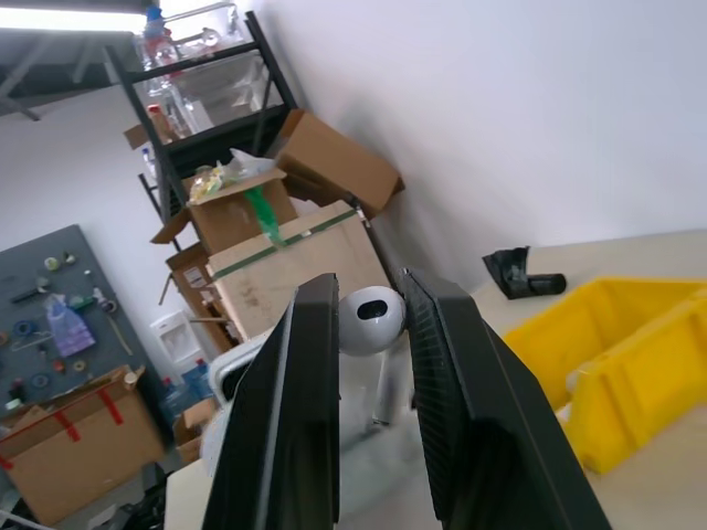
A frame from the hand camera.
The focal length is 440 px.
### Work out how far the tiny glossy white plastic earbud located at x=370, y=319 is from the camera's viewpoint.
9.5 cm.

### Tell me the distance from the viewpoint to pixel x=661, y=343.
31.5 cm.

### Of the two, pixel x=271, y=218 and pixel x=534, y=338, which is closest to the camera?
Pixel x=534, y=338.

